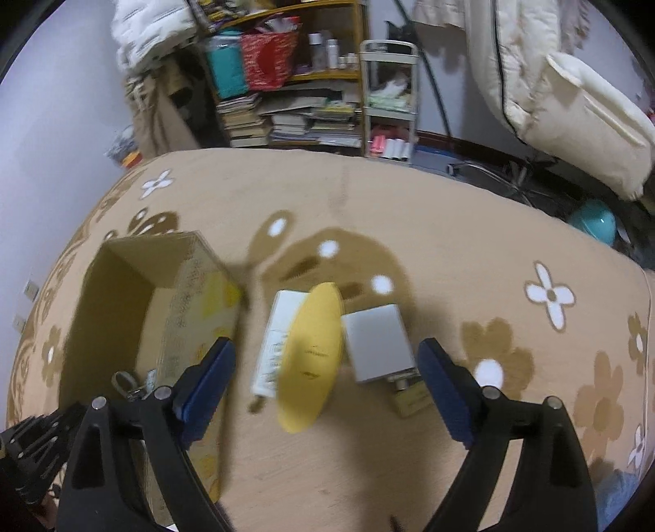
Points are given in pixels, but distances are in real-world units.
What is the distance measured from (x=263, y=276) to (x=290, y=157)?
0.244 metres

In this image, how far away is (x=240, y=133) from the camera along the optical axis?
1.036 m

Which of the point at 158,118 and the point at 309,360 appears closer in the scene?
the point at 309,360

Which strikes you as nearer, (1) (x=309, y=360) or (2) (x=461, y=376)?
(2) (x=461, y=376)

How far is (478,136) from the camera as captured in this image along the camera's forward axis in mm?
951

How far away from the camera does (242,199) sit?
354 millimetres

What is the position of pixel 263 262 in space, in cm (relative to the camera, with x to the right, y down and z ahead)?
(-7.2, -1.0, 28.7)

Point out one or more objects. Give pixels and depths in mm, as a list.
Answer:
- white package (274, 343): 225 mm
- grey box (378, 343): 207 mm

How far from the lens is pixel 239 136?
1052mm

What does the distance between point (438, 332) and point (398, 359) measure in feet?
0.186

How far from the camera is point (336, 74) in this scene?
0.749m

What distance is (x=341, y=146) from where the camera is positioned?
1.023m

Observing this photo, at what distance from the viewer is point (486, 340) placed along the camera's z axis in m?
0.210

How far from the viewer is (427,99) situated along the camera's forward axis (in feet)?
2.972

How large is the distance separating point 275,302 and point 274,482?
181 mm

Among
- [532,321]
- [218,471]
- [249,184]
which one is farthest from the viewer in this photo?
[249,184]

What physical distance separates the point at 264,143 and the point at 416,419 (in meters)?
1.200

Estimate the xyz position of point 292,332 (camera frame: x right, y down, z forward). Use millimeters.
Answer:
(-29, 52, 209)
